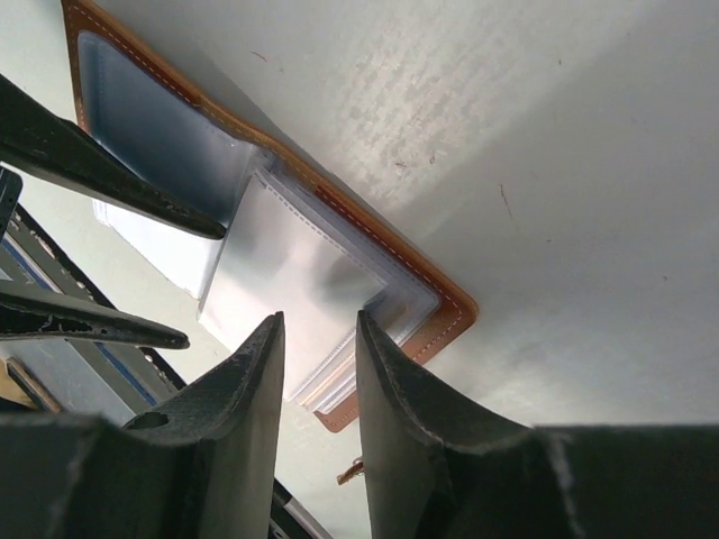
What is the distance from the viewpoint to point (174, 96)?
0.471 ft

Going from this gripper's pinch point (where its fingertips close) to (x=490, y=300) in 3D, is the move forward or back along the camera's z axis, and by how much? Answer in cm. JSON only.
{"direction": "back", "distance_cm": 1.9}

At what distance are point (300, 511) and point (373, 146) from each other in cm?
26.9

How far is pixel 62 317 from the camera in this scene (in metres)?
0.131

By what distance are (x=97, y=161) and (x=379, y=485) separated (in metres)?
0.113

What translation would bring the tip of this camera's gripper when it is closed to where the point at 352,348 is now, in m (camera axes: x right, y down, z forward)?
(0.010, 0.010, 0.014)

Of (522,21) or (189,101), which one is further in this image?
(189,101)

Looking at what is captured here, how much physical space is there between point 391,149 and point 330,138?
0.019m

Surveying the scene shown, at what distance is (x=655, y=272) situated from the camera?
10.3cm

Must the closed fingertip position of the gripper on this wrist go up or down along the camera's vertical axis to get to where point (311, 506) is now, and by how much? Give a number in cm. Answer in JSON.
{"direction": "down", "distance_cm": 12.9}

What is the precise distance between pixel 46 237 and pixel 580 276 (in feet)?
1.046

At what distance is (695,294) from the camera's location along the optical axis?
101 millimetres

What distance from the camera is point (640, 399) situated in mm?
122

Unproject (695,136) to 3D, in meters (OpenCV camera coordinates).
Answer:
(0.058, -0.023, 0.087)

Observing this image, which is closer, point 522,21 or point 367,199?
point 522,21

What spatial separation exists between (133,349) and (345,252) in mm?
241

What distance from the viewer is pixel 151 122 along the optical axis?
0.508 ft

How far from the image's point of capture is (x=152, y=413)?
2.91 inches

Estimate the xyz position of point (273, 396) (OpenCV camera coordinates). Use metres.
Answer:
(-0.020, 0.029, 0.110)

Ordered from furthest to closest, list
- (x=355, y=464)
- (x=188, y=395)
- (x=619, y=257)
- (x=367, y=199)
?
1. (x=355, y=464)
2. (x=367, y=199)
3. (x=619, y=257)
4. (x=188, y=395)

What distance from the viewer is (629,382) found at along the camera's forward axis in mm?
121

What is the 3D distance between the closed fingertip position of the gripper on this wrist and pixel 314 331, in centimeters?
1.9

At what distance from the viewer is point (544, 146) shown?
0.332ft

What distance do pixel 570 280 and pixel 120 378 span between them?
35.2 centimetres

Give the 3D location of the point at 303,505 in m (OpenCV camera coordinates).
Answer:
(-0.035, 0.149, 0.302)

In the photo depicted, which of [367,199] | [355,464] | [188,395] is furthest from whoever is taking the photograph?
[355,464]

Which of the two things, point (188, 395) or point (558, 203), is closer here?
point (188, 395)
